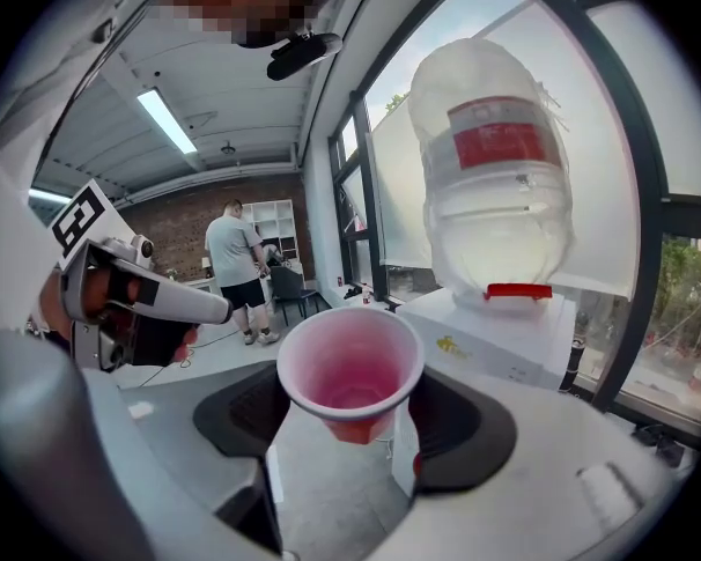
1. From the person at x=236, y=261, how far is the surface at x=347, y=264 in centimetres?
152 cm.
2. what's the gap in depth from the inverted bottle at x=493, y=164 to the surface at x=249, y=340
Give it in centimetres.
166 cm.
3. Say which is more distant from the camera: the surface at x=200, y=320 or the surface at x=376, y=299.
The surface at x=376, y=299.
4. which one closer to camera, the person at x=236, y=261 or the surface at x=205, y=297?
The surface at x=205, y=297.
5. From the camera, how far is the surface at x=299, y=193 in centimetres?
314 cm.
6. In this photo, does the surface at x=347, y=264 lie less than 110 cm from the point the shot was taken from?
No.
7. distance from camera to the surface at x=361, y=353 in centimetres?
10 cm.
